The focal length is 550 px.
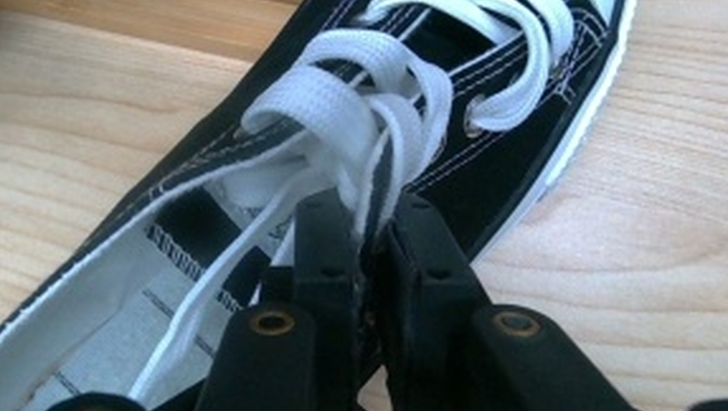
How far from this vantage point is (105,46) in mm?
193

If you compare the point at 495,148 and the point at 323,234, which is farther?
the point at 495,148

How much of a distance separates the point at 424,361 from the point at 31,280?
0.459ft

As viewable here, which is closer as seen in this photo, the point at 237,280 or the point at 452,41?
the point at 237,280

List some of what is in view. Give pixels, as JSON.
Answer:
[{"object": "white laces", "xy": [346, 117]}]

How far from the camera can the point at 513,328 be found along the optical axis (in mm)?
74

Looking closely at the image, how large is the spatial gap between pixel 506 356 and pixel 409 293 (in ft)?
0.06

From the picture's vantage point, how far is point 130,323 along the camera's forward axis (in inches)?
4.77

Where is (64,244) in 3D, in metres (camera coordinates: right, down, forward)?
(-0.096, 0.013, 0.167)

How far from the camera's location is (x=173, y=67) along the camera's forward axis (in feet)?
0.63

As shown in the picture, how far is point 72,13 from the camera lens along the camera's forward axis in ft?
0.63

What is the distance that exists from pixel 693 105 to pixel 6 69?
9.53 inches

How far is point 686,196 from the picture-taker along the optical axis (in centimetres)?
18.8

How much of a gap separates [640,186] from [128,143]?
170 mm

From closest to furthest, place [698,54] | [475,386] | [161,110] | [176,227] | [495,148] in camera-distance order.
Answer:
[475,386] < [176,227] < [495,148] < [161,110] < [698,54]

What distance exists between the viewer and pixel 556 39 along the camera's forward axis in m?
0.16

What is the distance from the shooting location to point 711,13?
21.4 centimetres

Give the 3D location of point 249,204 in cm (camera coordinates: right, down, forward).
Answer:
(-2.6, 0.0, 12.5)
